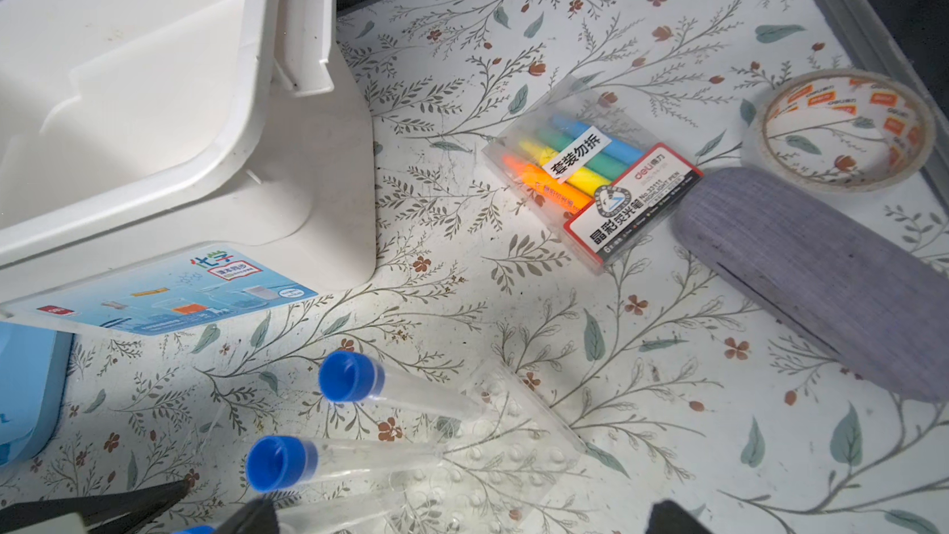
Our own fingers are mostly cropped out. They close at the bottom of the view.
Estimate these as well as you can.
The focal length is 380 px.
Relative distance to fingertips: is the grey case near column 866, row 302 or the tape roll closer?
grey case
